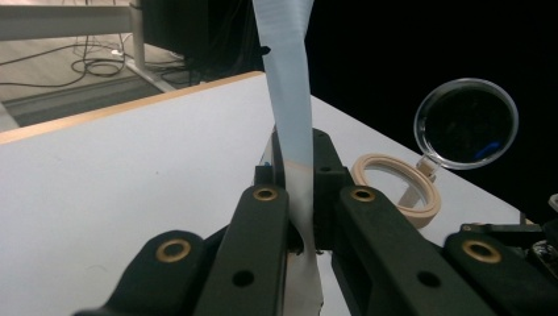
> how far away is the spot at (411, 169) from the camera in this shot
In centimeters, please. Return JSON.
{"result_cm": 27.7}
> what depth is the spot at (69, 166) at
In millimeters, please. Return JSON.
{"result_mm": 301}
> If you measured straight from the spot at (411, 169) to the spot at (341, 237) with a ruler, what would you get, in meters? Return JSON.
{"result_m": 0.227}
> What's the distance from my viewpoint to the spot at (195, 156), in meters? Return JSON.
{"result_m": 0.360}
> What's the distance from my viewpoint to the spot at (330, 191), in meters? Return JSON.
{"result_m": 0.087}
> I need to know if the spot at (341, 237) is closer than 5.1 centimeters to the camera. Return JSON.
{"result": false}
